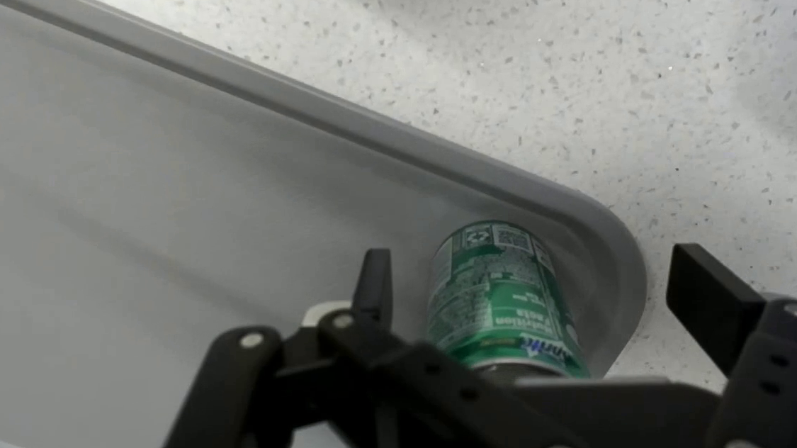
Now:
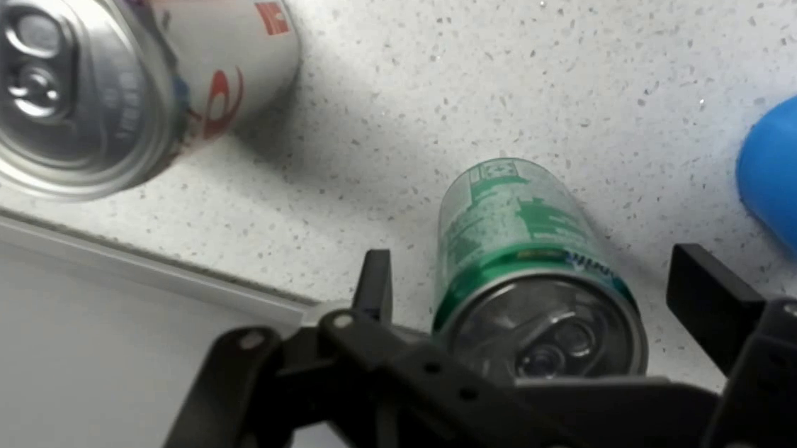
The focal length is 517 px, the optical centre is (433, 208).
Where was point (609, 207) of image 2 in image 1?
[738, 20]
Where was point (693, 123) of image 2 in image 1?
out of view
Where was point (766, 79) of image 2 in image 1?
out of view
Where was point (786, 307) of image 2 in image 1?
on the gripper
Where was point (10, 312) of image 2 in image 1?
[56, 119]
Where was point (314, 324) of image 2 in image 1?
on the gripper
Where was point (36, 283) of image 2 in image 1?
[87, 84]
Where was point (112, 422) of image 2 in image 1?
[156, 259]
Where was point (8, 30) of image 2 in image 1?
out of view
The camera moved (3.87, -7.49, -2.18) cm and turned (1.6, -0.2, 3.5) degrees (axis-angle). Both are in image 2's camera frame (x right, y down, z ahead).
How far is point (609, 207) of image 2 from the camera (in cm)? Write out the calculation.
Match in image 1: (738, 20)
Lens distortion: small
Without the rotation = (738, 20) rotated by (-1.6, 0.2, -3.5) degrees = (726, 18)
Shift in y = 18 - 207 = -189 px
Pixels from centre = 18 - 208 = -190 px
Depth = (focal length * move down - pixels from centre * move ahead) / shift = (517 * (-7.49) - (-190) * (-2.18)) / (-189) = (-3872.33 - 414.2) / (-189) = -4286.53 / (-189) = 22.7 cm
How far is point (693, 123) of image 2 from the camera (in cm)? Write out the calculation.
Match in image 1: out of view, so can't triangulate
Estimated depth ~ 21.1 cm
